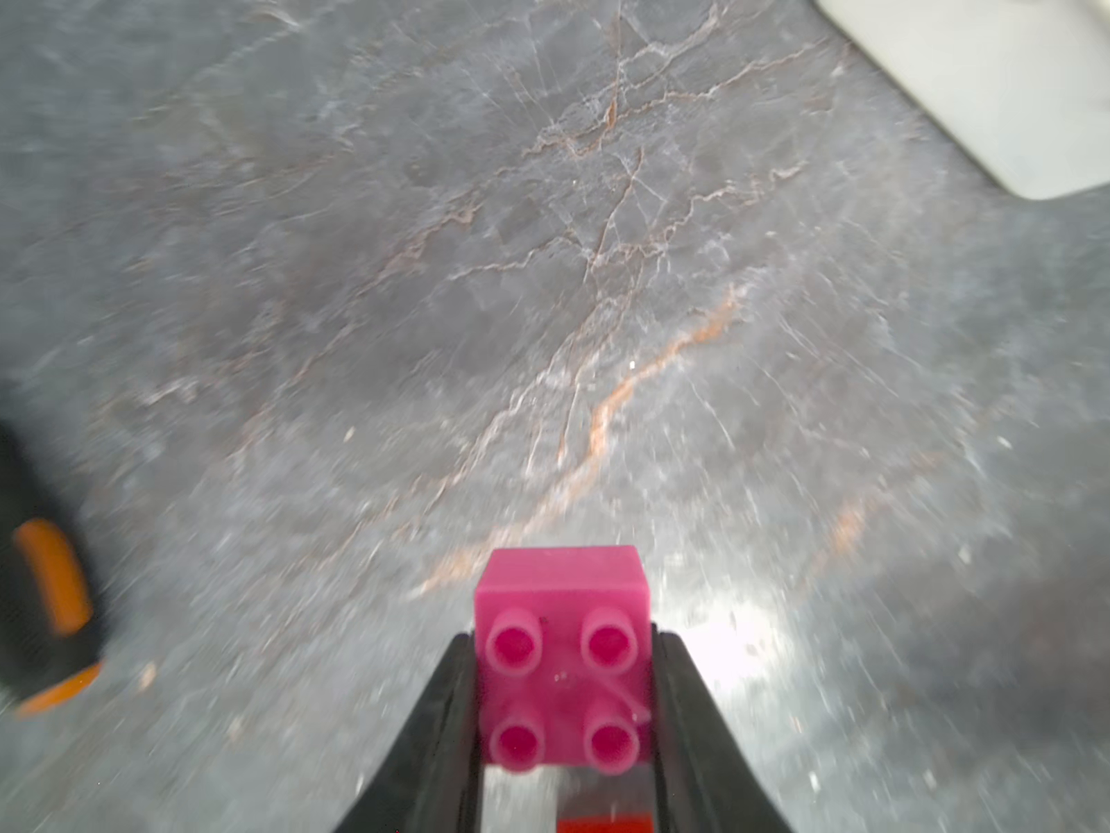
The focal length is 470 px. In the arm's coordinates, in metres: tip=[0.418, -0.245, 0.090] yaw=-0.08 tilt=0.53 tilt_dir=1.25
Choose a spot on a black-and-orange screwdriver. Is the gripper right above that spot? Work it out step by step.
Black-and-orange screwdriver: at (15, 577)
Going straight down, the gripper lands at: (560, 669)
Offset right in the picture ≈ -0.140 m
Offset up in the picture ≈ 0.010 m
Picture right, in the arm's axes = (cos(yaw), sin(yaw)) = (cos(-0.08), sin(-0.08)) = (0.997, -0.080)
Picture up, in the arm's axes = (-sin(yaw), cos(yaw)) = (0.080, 0.997)
Move = offset right * picture right + offset up * picture up = -0.140 * (0.997, -0.080) + 0.010 * (0.080, 0.997) = (-0.139, 0.021) m
Goal = tip + move = (0.418, -0.245) + (-0.139, 0.021) = (0.279, -0.224) m
Length of the move = sqrt((-0.139)^2 + 0.021^2) = 0.141 m
Lined up (within 0.02 m)? 0.141 >= 0.02, so no
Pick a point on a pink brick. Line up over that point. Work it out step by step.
Pink brick: at (561, 600)
Going straight down, the gripper lands at: (560, 669)
Offset right in the picture ≈ -0.001 m
Offset up in the picture ≈ 0.018 m
Picture right, in the arm's axes = (cos(yaw), sin(yaw)) = (cos(-0.08), sin(-0.08)) = (0.997, -0.080)
Picture up, in the arm's axes = (-sin(yaw), cos(yaw)) = (0.080, 0.997)
Move = offset right * picture right + offset up * picture up = -0.001 * (0.997, -0.080) + 0.018 * (0.080, 0.997) = (0.000, 0.018) m
Goal = tip + move = (0.418, -0.245) + (0.000, 0.018) = (0.418, -0.227) m
Length of the move = sqrt(0.000^2 + 0.018^2) = 0.018 m
Lined up to begin with (within 0.02 m)? 0.018 < 0.02, so yes
